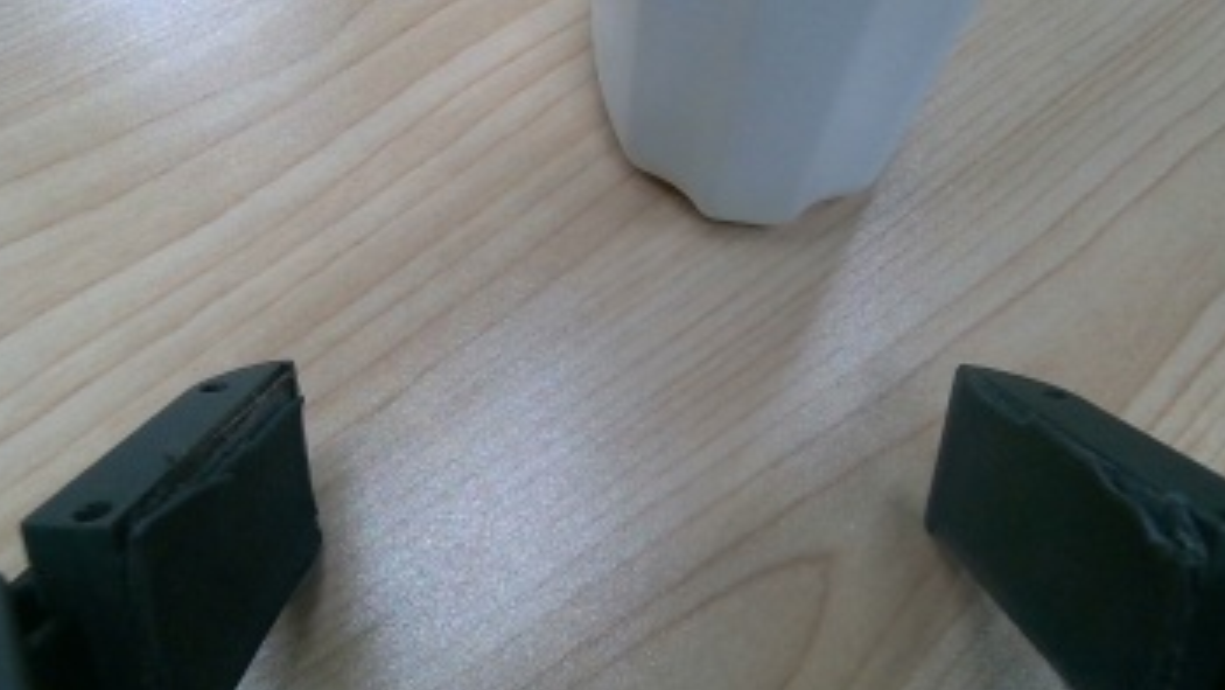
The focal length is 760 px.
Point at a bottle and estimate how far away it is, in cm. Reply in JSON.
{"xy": [761, 89], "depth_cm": 9.8}
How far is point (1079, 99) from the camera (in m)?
0.14
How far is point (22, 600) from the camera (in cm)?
6.1
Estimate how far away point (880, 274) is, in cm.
11.9
